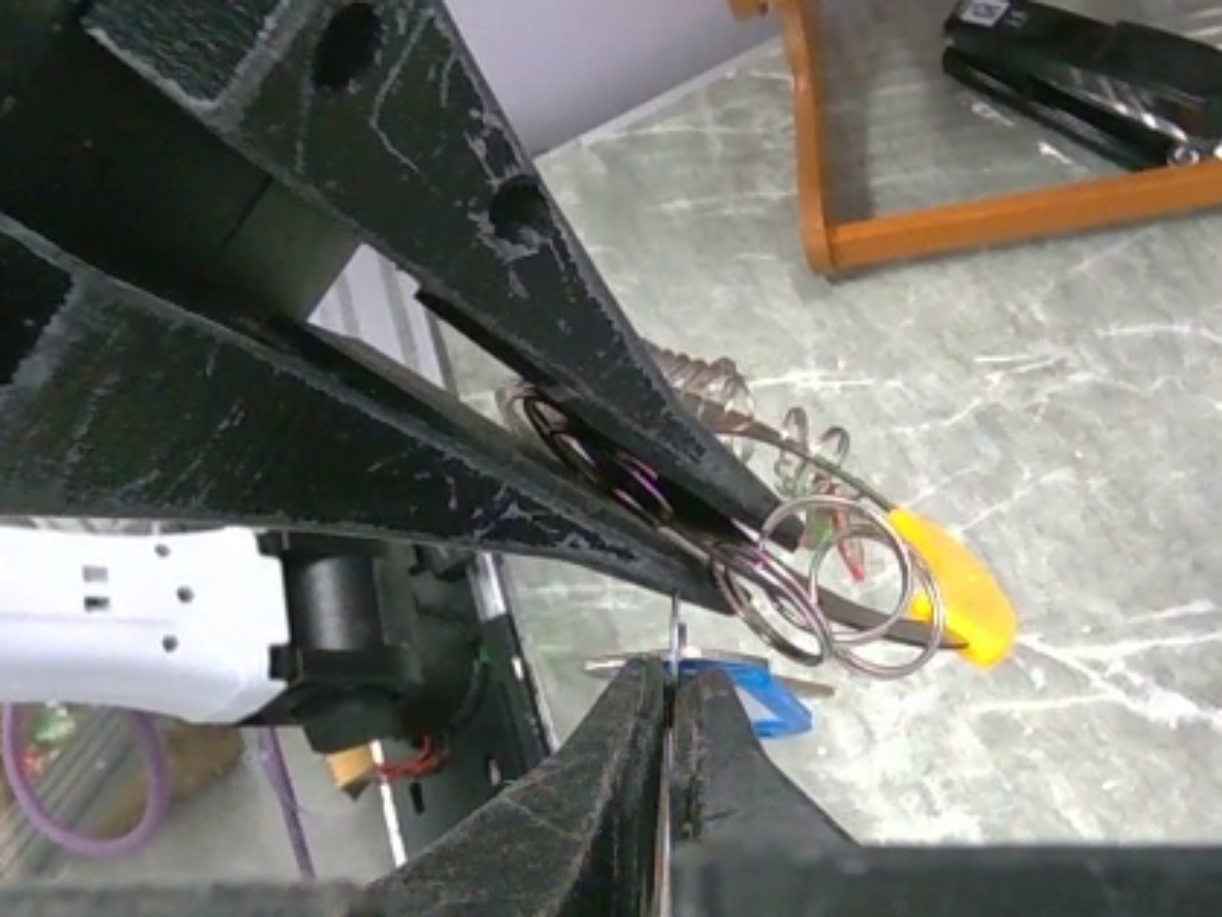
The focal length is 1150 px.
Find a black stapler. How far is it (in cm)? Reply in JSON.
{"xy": [1150, 100], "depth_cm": 48.8}
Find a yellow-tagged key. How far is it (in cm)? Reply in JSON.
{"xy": [981, 618], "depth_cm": 19.9}
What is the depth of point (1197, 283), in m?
0.514
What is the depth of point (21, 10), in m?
0.077
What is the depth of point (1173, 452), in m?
0.498
